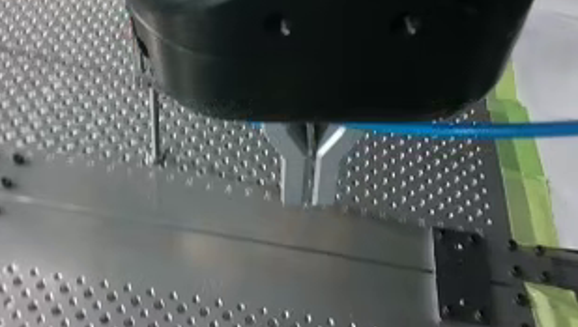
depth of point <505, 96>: 0.741 m
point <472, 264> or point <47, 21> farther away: Point <47, 21>
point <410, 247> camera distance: 0.570 m
